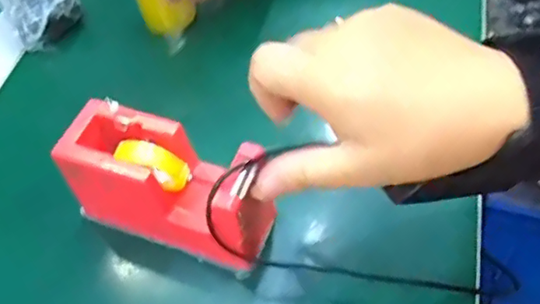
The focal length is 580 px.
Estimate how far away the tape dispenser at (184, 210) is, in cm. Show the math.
Opposite edges: (56, 144), (274, 220)
Physical span ≈ 15.0 cm
Span in the image = √((274 - 56)² + (220 - 144)²) = 231 px
Depth = focal length × physical span / span in the image = 580 × 15.0 / 231 = 37.7 cm
